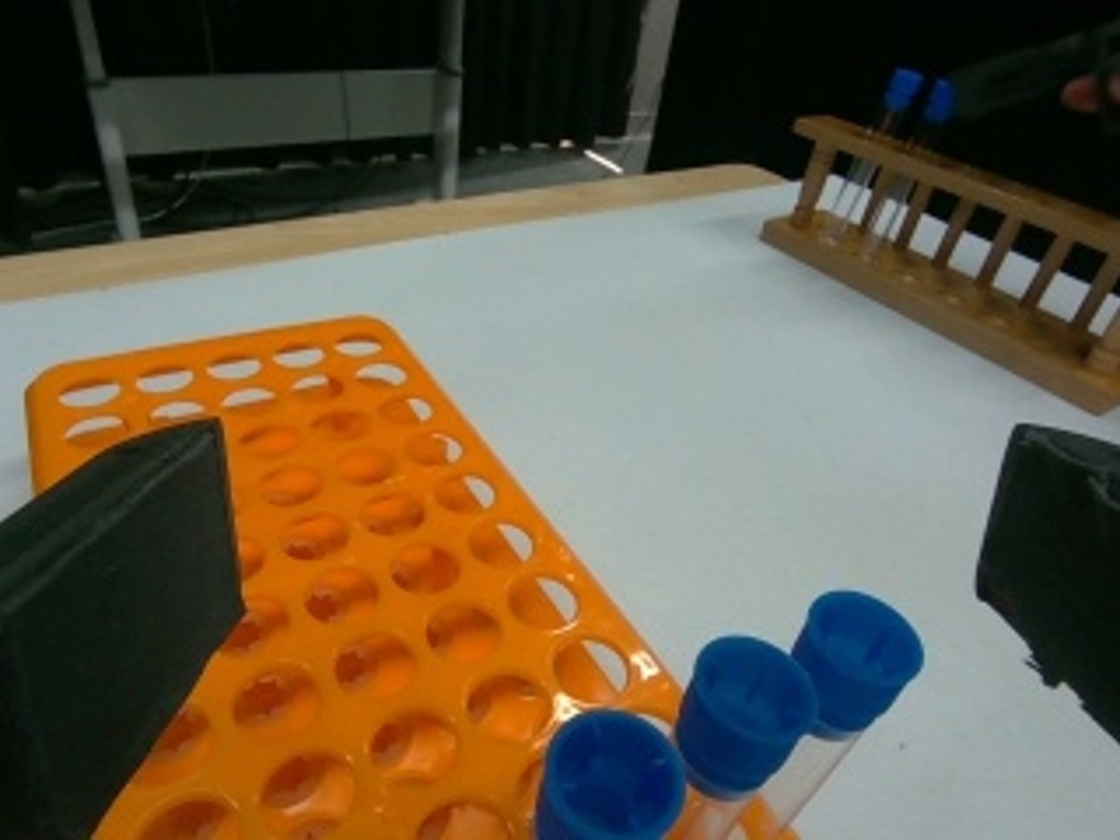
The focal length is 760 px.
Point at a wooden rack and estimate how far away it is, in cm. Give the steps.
Location: (1083, 362)
Endpoints: (957, 341), (1014, 183)
Size in pixels = sqrt((1014 - 957)^2 + (341 - 183)^2) = 168 px
True size ≈ 9.0 cm
Distance from the camera = focal length * true size / size in pixels = 760 * 9.0 / 168 = 40.7 cm
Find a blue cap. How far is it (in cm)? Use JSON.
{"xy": [859, 649], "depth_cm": 11.3}
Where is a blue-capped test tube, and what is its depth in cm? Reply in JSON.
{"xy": [904, 85], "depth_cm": 44.9}
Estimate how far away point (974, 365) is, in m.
0.429
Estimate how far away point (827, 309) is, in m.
0.465
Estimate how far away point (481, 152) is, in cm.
247.8
